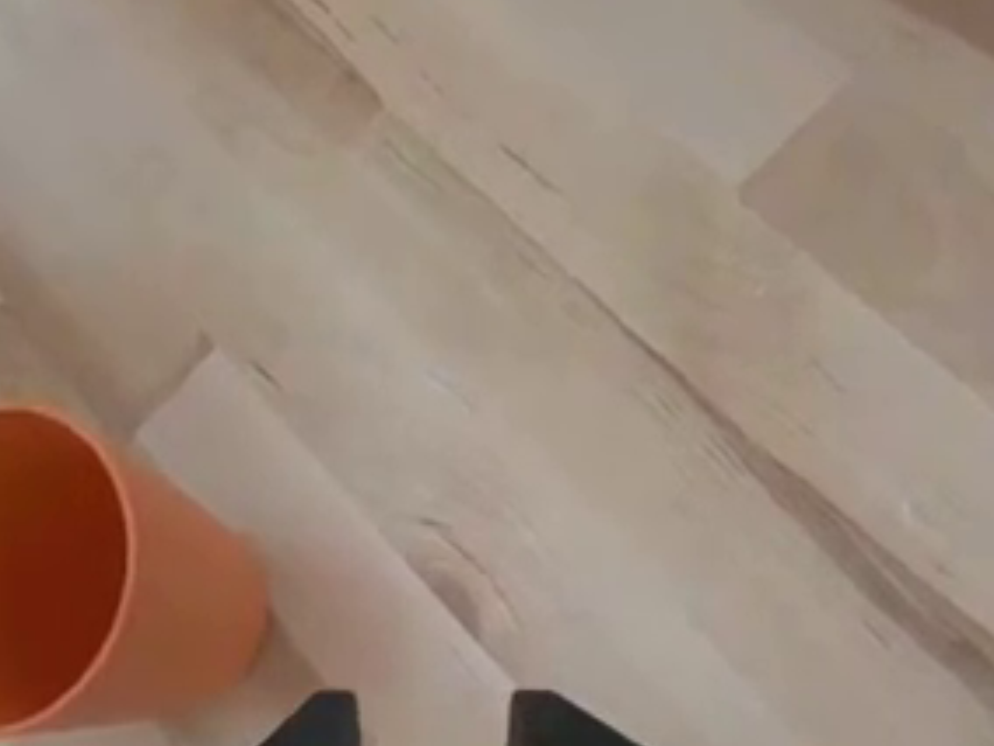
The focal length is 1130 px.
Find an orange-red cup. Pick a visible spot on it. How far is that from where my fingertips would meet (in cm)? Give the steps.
Where the fingertips would meet: pixel (444, 732), depth ≈ 10.9 cm
Orange-red cup: pixel (57, 586), depth ≈ 33.0 cm
Forward = object depth - fingertip depth = 33.0 - 10.9 = 22.1 cm
Right of the fingertips ≈ -9.1 cm
Down from the fingertips ≈ -0.5 cm
Straight-line distance = √(forward² + right² + down²) = √(22.1² + (-9.1)² + (-0.5)²) = 23.9 cm
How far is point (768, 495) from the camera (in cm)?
30.5
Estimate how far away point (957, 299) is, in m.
0.298
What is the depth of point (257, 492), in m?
0.358
